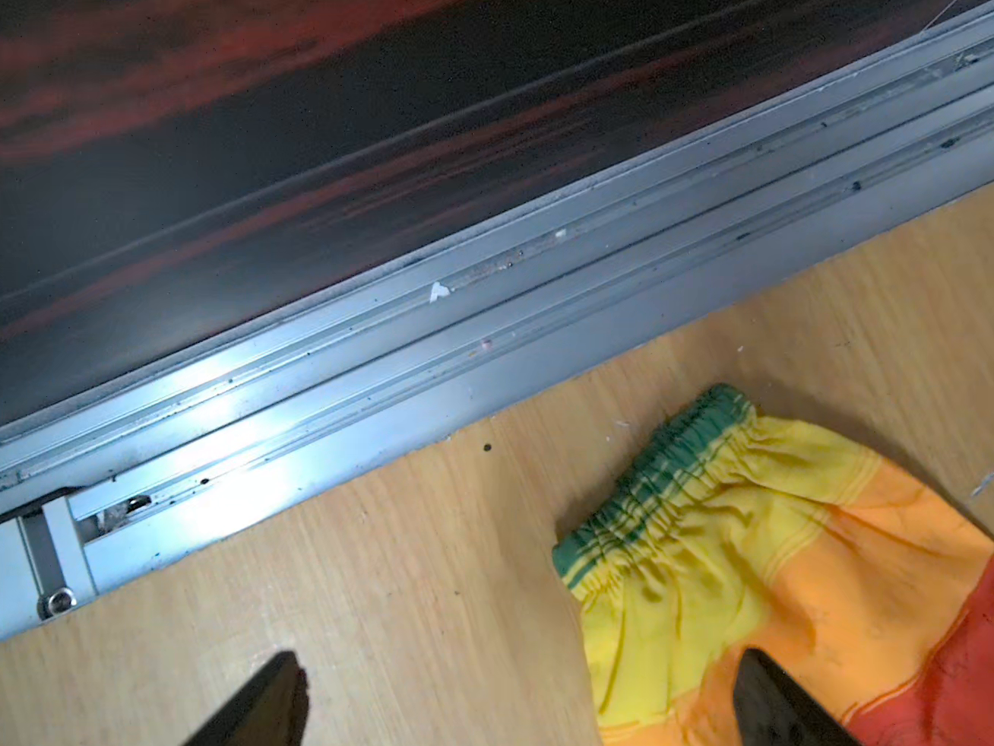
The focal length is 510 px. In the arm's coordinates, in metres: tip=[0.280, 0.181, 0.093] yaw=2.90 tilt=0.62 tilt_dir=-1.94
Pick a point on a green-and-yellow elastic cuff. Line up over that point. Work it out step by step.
Green-and-yellow elastic cuff: pixel (651, 493)
Where the gripper would land: (472, 565)
Error right in the image ≈ 0.066 m
Error up in the image ≈ 0.025 m
Image right, in the arm's axes = (cos(yaw), sin(yaw)) = (cos(2.90), sin(2.90)) = (-0.971, 0.239)
Image up, in the arm's axes = (-sin(yaw), cos(yaw)) = (-0.239, -0.971)
Move = error right × image right + error up × image up = 0.066 × (-0.971, 0.239) + 0.025 × (-0.239, -0.971) = (-0.070, -0.009) m
New position = tip + move = (0.280, 0.181) + (-0.070, -0.009) = (0.210, 0.172) m
Distance to move = √((-0.070)² + (-0.009)²) = 0.071 m
Lined up before moving (within 0.02 m)? 0.071 ≥ 0.02, so no
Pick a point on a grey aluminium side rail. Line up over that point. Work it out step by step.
Grey aluminium side rail: pixel (469, 319)
Where the gripper would land: (472, 565)
Error right in the image ≈ -0.001 m
Error up in the image ≈ 0.090 m
Image right, in the arm's axes = (cos(yaw), sin(yaw)) = (cos(2.90), sin(2.90)) = (-0.971, 0.239)
Image up, in the arm's axes = (-sin(yaw), cos(yaw)) = (-0.239, -0.971)
Move = error right × image right + error up × image up = -0.001 × (-0.971, 0.239) + 0.090 × (-0.239, -0.971) = (-0.021, -0.088) m
New position = tip + move = (0.280, 0.181) + (-0.021, -0.088) = (0.259, 0.093) m
Distance to move = √((-0.021)² + (-0.088)²) = 0.090 m
Lined up before moving (within 0.02 m)? 0.090 ≥ 0.02, so no
